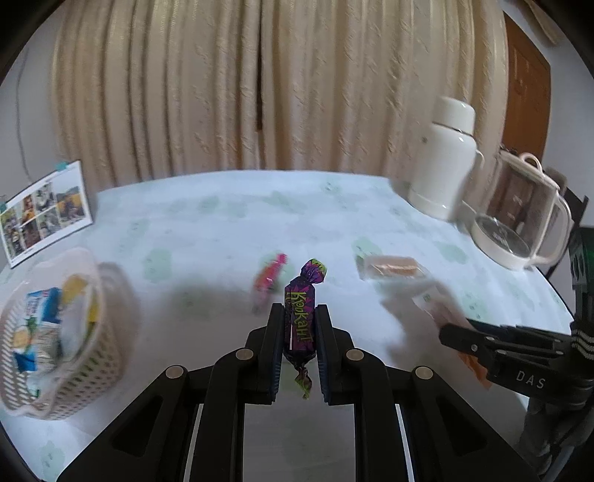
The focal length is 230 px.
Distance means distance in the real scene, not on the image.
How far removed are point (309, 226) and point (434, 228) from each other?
23.2cm

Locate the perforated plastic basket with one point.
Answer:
(104, 356)

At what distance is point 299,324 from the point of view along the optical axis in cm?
11.4

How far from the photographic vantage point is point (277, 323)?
0.323 ft

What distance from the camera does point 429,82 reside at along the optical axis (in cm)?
67.4

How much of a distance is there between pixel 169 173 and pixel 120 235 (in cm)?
58.6

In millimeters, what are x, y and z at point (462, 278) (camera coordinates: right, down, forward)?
(228, 37, 256)

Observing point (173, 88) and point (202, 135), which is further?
point (202, 135)

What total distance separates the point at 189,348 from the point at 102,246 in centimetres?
26.3

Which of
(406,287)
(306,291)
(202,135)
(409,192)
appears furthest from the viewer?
(202,135)

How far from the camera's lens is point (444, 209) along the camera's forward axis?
0.379 metres

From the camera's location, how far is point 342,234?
32.6 centimetres

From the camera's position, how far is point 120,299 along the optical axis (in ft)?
0.658

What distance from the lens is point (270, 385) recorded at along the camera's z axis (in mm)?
66

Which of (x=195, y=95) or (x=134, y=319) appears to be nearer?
(x=134, y=319)

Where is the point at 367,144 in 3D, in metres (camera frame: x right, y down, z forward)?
(0.307, -0.469, 0.891)

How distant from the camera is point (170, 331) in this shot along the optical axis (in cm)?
18.1

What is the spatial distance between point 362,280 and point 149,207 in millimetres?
402
